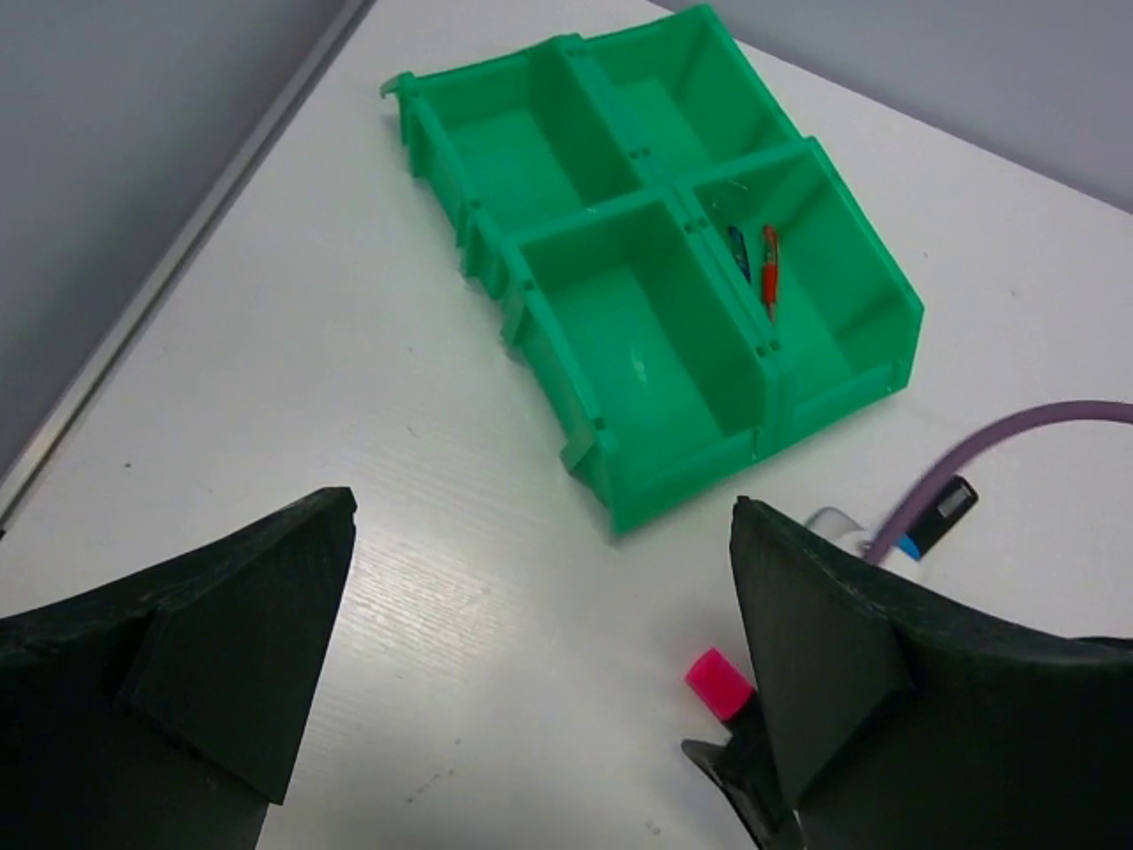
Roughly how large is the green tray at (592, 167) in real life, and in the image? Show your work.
True span ≈ 31.0 cm
Opposite edges: (560, 37), (777, 449)
Span in pixels = √((777 - 560)² + (449 - 37)²) = 466 px
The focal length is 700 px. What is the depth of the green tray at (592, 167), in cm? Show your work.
Depth = focal length · true span / span in pixels = 700 · 31.0 / 466 = 46.6 cm
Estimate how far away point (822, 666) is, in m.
0.096
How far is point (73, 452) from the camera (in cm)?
39.4
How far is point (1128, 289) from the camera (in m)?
0.595
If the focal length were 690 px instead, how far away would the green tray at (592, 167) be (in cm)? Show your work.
Depth = focal length · true span / span in pixels = 690 · 31.0 / 466 = 45.9 cm
